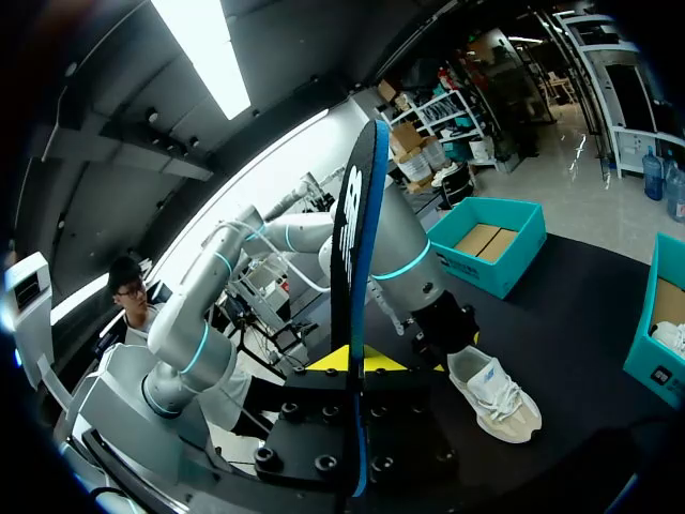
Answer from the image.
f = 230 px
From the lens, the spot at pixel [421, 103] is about ten feet away.
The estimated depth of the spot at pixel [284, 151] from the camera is thirteen feet.
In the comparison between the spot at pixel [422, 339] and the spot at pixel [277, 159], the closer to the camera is the spot at pixel [422, 339].
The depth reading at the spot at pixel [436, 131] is eleven feet.
